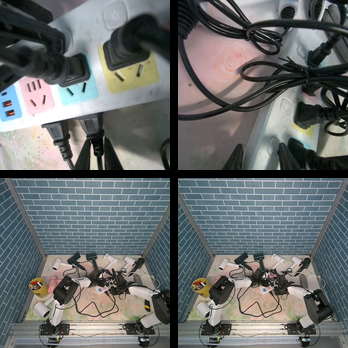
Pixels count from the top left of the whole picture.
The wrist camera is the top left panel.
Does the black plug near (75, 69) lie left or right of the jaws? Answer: I'd say left.
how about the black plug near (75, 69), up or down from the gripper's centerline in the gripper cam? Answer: Head up to aim at the black plug near (75, 69).
